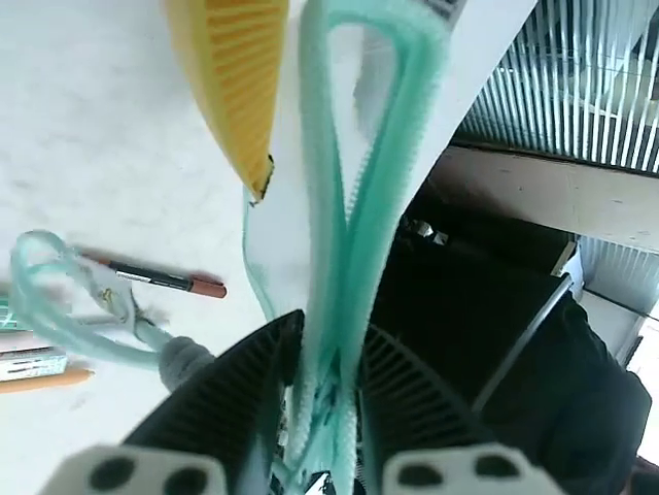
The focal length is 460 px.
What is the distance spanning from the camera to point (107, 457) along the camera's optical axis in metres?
0.07

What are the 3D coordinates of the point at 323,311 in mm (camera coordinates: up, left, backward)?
(-16, 4, -118)

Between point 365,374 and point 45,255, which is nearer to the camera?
point 365,374

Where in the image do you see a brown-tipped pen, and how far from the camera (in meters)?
(159, 275), 0.360 meters

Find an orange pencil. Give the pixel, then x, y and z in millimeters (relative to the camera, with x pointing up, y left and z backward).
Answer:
(40,382), at (-93, 208, -324)

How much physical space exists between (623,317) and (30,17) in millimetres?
1981

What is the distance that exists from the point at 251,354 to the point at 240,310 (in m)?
0.35

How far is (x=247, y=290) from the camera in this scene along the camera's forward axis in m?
0.44

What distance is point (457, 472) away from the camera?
0.07m

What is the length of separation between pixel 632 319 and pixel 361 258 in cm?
196.3

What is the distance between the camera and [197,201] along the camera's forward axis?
359 millimetres

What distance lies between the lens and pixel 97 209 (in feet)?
1.00

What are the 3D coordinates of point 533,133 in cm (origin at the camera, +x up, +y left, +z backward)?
(26.9, -45.9, -109.8)

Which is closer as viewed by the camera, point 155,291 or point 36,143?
point 36,143

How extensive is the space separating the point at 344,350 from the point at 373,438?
1.28 inches

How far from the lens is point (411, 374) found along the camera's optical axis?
10.1 cm

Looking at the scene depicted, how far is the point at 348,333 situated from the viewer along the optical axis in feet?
0.38

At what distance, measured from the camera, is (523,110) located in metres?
1.05

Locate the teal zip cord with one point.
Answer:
(62, 300)

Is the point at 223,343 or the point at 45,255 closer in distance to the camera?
the point at 45,255
